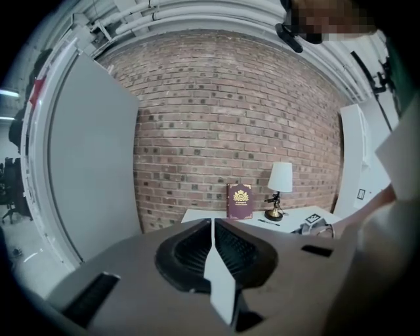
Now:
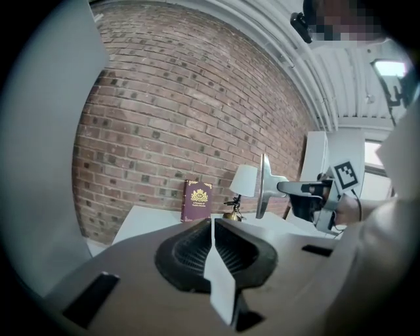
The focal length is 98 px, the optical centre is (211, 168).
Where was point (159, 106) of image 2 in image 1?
[194, 129]
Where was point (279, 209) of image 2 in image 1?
[325, 202]
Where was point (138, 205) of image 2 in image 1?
[191, 208]
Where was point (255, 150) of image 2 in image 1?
[288, 144]
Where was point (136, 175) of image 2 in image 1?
[187, 185]
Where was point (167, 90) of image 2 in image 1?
[196, 113]
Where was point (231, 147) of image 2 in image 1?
[263, 147]
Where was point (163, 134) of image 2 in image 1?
[202, 150]
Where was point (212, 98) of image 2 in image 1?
[235, 108]
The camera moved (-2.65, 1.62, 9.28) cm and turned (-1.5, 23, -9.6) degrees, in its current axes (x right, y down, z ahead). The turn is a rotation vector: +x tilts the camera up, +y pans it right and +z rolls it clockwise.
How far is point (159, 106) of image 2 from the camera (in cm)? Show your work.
Same point in image 1: (194, 129)
Lens distortion: too large to triangulate
Depth by eye ≈ 43.4 cm
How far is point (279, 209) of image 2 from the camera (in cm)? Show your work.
Same point in image 1: (325, 202)
Lens distortion: too large to triangulate
Depth by eye ≈ 107.6 cm
